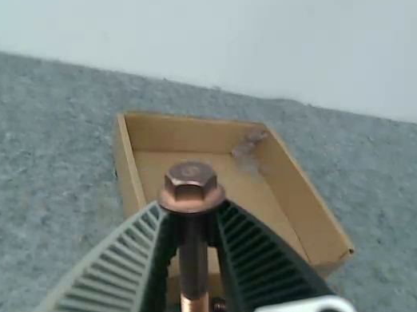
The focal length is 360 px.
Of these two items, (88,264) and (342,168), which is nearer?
(88,264)

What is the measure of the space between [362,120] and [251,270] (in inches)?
26.27

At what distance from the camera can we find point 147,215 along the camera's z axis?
11.2 cm

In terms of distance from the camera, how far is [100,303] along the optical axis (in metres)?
0.08

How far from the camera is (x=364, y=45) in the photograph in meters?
0.58

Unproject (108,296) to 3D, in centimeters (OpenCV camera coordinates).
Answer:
(-2.3, 3.2, 8.3)

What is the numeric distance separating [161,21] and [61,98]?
0.574 feet

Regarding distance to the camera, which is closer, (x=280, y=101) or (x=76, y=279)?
(x=76, y=279)

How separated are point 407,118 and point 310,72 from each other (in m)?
0.26

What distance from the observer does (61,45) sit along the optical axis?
1.628ft

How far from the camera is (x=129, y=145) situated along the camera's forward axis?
332 millimetres

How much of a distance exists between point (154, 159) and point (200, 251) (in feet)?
0.92

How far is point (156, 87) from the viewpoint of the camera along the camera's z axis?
53.4cm

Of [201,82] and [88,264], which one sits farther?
[201,82]

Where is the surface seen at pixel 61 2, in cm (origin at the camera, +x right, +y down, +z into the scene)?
(-18.4, -19.3, 46.7)

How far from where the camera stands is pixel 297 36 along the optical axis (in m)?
0.55

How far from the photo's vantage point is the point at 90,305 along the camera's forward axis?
0.08m

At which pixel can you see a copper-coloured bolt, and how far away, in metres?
[191, 184], 0.108 metres
